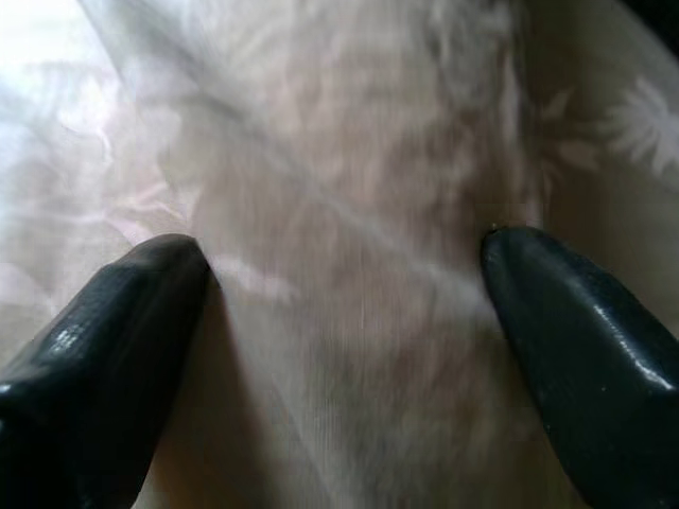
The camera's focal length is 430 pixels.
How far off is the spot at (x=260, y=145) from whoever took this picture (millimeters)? 100 mm
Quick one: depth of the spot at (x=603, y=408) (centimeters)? 6.4 cm
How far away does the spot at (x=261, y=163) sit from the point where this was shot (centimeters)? 9.8 cm
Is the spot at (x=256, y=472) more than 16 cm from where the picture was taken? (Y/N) N
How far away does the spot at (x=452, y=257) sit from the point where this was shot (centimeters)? 9.3 cm
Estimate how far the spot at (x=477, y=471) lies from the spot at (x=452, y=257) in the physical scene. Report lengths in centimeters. 4.2 cm
